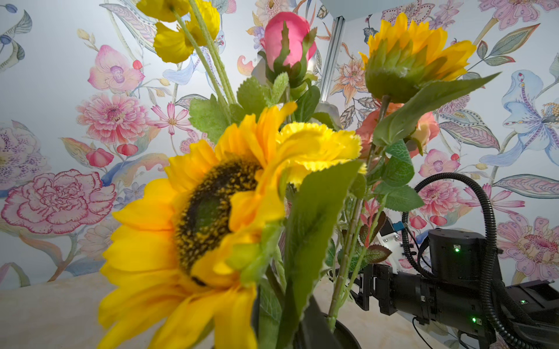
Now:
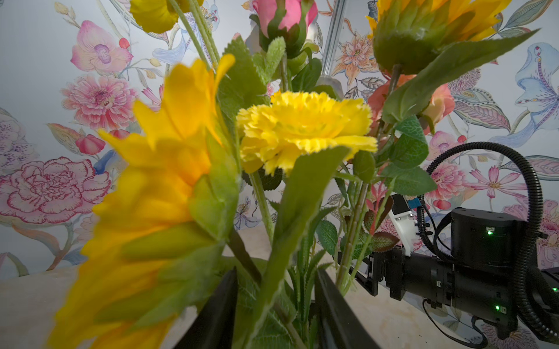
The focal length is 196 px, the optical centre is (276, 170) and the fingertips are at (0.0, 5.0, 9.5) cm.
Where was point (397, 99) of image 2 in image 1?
[386, 126]
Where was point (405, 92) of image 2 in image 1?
[392, 120]
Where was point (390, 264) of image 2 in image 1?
[379, 280]
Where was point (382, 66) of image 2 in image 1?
[373, 95]
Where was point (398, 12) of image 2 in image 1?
[385, 53]
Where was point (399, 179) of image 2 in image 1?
[391, 196]
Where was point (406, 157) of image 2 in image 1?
[395, 176]
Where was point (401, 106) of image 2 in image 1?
[389, 132]
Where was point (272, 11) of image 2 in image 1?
[278, 50]
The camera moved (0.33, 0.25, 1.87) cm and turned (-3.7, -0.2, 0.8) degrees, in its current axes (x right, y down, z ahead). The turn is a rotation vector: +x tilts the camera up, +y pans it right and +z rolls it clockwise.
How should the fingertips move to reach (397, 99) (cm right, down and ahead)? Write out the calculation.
Same point in image 1: (386, 126)
Lens distortion: small, but non-square pixels can throw off triangulation
Estimated depth ≈ 14.9 cm
Right of the camera ≈ 9.2 cm
Down from the camera ≈ -5.1 cm
Offset = (right, down, depth) − fingertips = (9.2, -5.1, 14.9) − (0.0, 5.0, 9.5) = (9.2, -10.1, 5.4) cm
Would the fingertips close on that exact spot? no
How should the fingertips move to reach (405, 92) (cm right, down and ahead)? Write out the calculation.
Same point in image 1: (392, 120)
Lens distortion: small
With the camera's turn undone = (392, 120) rotated by (3.7, 0.2, -0.8) degrees = (394, 104)
Disparity in y = 104 − 92 = 12 px
Pixels from centre = 104 − 170 = -66 px
Depth = (focal length × move down − pixels from centre × move ahead) / disparity = (196 × 0.25 − (-66) × 1.87) / 12 = (49 − (-123.42)) / 12 = 172.42 / 12 = 14.4 cm
Right of the camera ≈ 9.5 cm
Down from the camera ≈ -5.3 cm
Offset = (right, down, depth) − fingertips = (9.5, -5.3, 14.4) − (0.0, 5.0, 9.5) = (9.5, -10.3, 4.9) cm
Would the fingertips close on that exact spot? no
